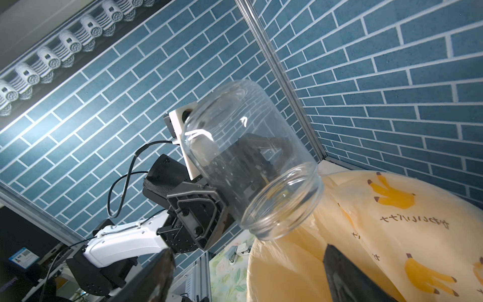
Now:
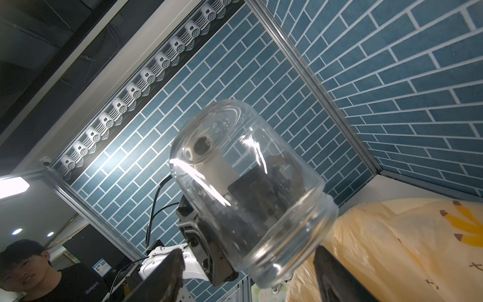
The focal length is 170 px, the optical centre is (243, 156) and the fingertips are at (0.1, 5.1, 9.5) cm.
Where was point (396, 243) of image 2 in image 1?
[335, 207]
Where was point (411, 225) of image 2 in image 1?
[347, 192]
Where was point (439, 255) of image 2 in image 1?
[363, 213]
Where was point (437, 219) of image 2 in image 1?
[365, 186]
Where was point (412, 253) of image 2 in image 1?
[346, 213]
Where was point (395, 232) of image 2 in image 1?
[336, 198]
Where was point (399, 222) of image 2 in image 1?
[339, 190]
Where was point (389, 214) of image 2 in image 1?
[333, 184]
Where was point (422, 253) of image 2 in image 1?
[353, 212]
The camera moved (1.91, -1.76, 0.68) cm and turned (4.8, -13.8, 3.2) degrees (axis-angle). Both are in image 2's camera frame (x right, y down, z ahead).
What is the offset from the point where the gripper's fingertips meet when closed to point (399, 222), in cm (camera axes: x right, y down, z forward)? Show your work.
Match in image 1: (339, 190)
Lens distortion: small, but non-square pixels can throw off triangulation
Estimated depth ≈ 22.8 cm
Right of the camera ≈ 21.0 cm
Down from the camera ≈ 8.2 cm
From the fingertips = (right, down, depth) - fingertips = (21.0, 8.2, 22.8) - (0.1, 5.1, 9.5) = (20.9, 3.1, 13.3) cm
Would the fingertips close on that exact spot? no
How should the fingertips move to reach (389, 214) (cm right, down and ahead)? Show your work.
Match in image 1: (333, 184)
Lens distortion: small, but non-square pixels can throw off triangulation
Estimated depth ≈ 23.7 cm
Right of the camera ≈ 20.4 cm
Down from the camera ≈ 7.5 cm
From the fingertips = (right, down, depth) - fingertips = (20.4, 7.5, 23.7) - (0.1, 5.1, 9.5) = (20.3, 2.4, 14.2) cm
Would the fingertips close on that exact spot? no
